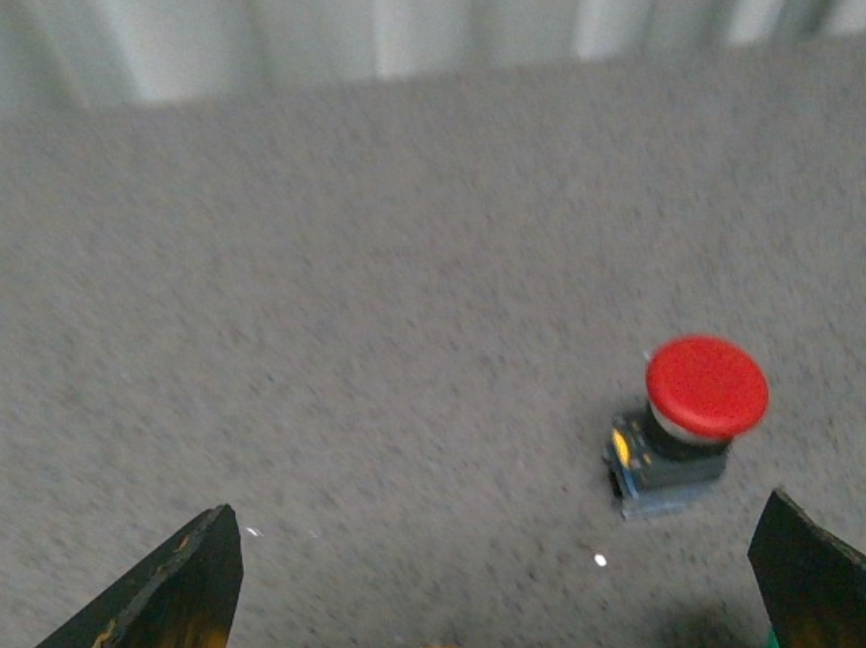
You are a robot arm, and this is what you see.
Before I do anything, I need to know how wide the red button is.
about 3.7 centimeters
